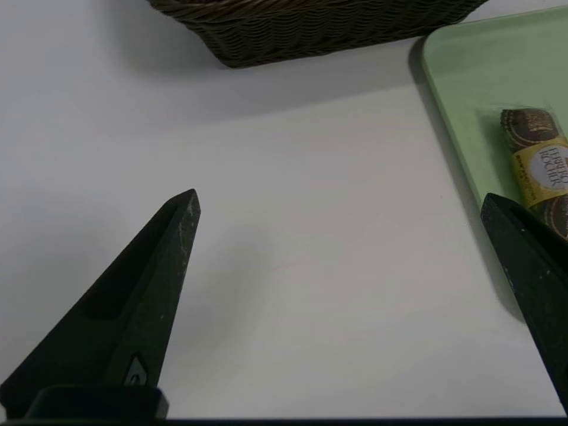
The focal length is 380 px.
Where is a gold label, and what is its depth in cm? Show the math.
Location: (545, 163)
Opposite edges: (540, 143), (557, 196)
Span in pixels = √((557 − 540)² + (196 − 143)²) = 56 px
Real span ≈ 4.2 cm
Depth = focal length × real span / span in pixels = 380 × 4.2 / 56 = 28.5 cm
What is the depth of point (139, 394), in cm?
5.9
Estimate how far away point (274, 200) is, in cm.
29.5
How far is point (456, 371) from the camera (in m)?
0.258
